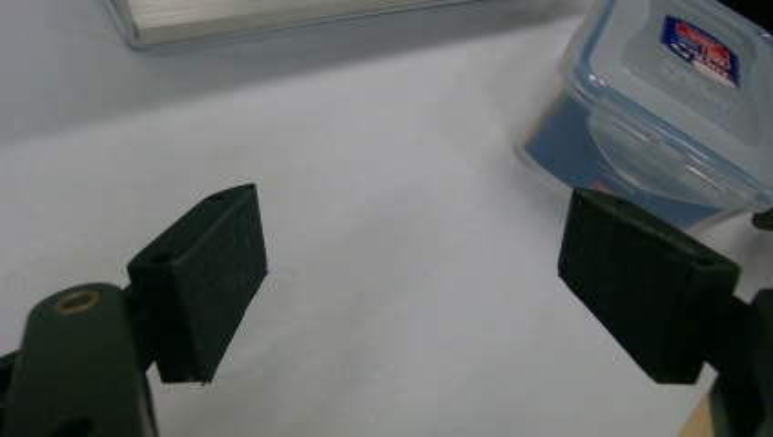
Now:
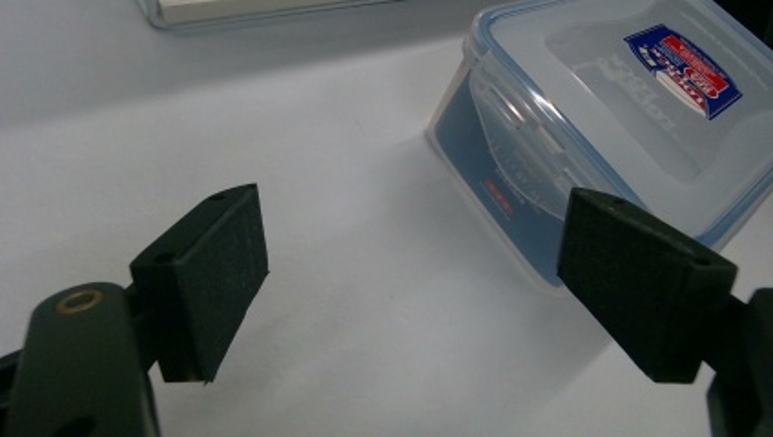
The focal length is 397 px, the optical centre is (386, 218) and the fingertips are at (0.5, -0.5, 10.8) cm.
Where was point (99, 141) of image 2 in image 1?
[80, 156]
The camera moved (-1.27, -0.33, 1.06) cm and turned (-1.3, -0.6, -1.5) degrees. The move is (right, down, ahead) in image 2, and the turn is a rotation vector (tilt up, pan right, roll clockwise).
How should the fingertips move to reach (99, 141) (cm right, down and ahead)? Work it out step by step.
In image 1: (80, 156)
Lens distortion: small
Without the rotation = (80, 156) rotated by (1.3, 0.6, 1.5) degrees = (87, 139)
Shift in x = 87 − 99 = -12 px
Pixels from centre = 87 − 386 = -299 px
Depth = (focal length × move right − pixels from centre × move ahead) / shift = (397 × (-1.27) − (-299) × 1.06) / (-12) = (-504.19 − (-316.94)) / (-12) = -187.25 / (-12) = 15.6 cm
Right of the camera = (x − centre x) × depth / focal length = (99 − 386) × 15.6 / 397 = -11.3 cm
Down from the camera = (y − centre y) × depth / focal length = (141 − 218) × 15.6 / 397 = -3.0 cm
Offset = (right, down, depth) − fingertips = (-11.3, -3.0, 15.6) − (0.5, -0.5, 10.8) = (-11.8, -2.5, 4.8) cm
Between the fingers? no
